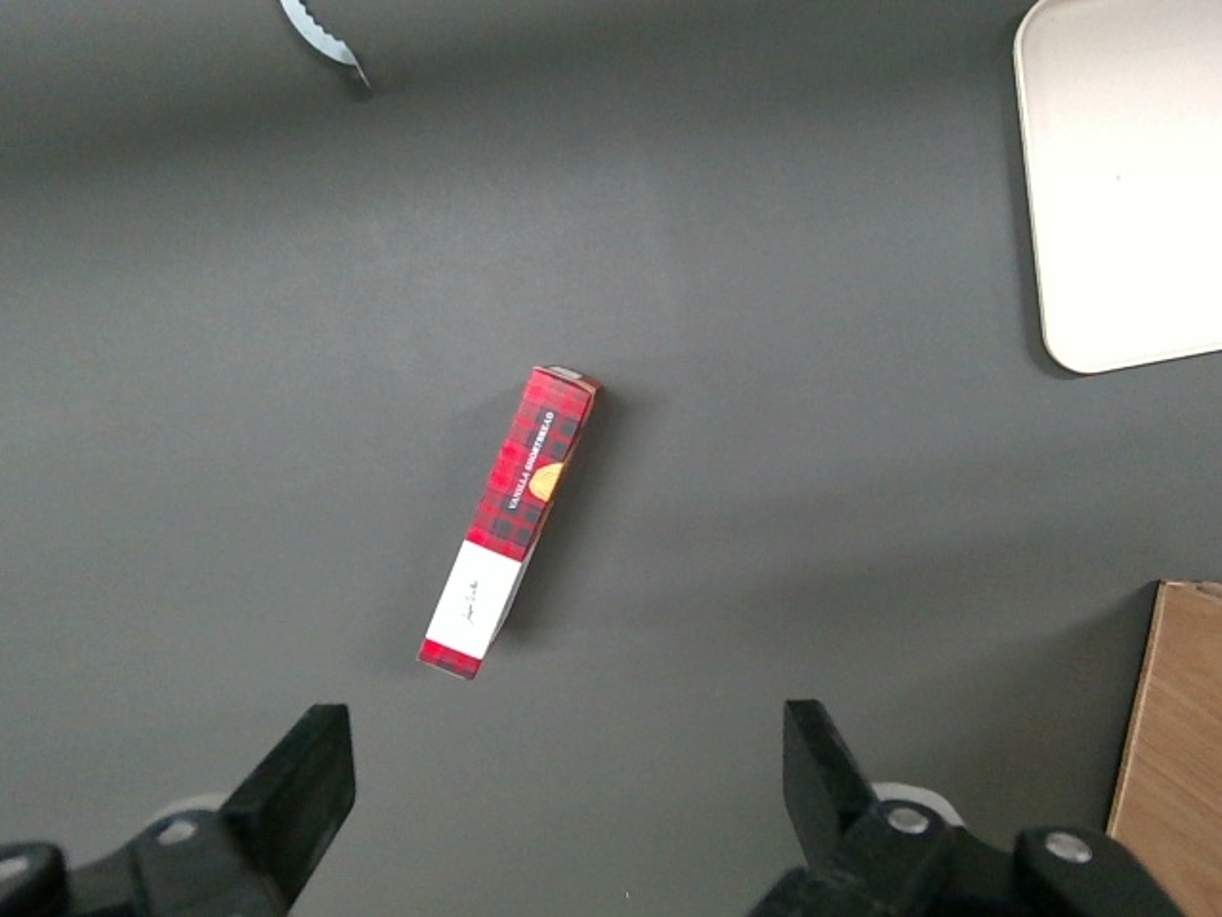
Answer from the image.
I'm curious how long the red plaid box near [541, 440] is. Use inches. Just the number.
8.7
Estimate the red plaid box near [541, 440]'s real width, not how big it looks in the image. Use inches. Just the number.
1.7
